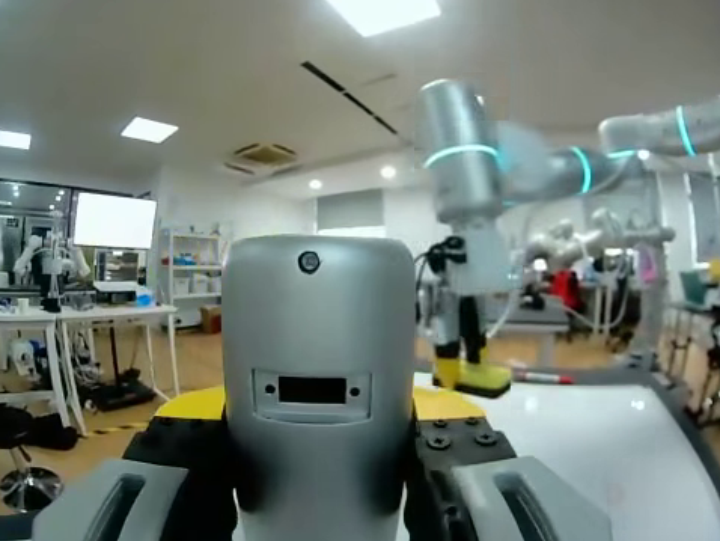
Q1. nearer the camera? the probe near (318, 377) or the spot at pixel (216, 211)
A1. the probe near (318, 377)

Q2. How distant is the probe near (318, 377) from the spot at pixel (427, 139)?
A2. 0.380 m

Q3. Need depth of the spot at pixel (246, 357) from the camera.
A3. 0.069 m

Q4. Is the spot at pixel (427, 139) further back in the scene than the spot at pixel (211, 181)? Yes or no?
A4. no

